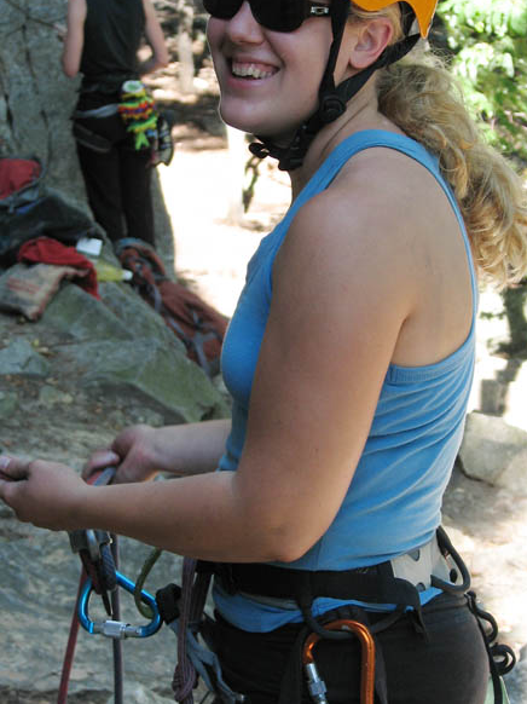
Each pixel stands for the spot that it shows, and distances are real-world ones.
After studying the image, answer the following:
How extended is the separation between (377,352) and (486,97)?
9004 mm

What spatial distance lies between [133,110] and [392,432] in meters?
6.58

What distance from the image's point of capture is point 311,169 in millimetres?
1529

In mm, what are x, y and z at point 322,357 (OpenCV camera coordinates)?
(67, 6, 1225)

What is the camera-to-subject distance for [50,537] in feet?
12.5

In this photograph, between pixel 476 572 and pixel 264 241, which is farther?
pixel 476 572

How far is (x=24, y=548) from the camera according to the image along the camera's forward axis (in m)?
3.68

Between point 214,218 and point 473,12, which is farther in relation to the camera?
point 214,218

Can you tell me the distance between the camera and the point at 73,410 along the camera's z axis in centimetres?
569

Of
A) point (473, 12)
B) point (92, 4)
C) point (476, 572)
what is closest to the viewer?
point (476, 572)

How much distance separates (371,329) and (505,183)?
1.69ft

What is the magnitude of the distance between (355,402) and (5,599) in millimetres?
2392

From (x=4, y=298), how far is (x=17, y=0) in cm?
371

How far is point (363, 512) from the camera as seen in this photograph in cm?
141

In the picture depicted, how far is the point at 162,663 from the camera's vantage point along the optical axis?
3388 millimetres

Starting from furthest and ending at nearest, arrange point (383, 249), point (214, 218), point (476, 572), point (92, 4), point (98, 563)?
1. point (214, 218)
2. point (92, 4)
3. point (476, 572)
4. point (98, 563)
5. point (383, 249)

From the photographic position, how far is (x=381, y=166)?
1346mm

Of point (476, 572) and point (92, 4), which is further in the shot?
point (92, 4)

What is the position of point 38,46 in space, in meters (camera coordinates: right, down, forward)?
(-1.93, -2.62, 9.11)

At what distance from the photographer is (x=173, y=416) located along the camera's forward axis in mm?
5979

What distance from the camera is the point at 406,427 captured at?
1394 millimetres

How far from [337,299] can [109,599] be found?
1.04 metres

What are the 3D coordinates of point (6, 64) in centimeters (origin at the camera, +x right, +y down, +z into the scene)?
(-221, -248, 917)
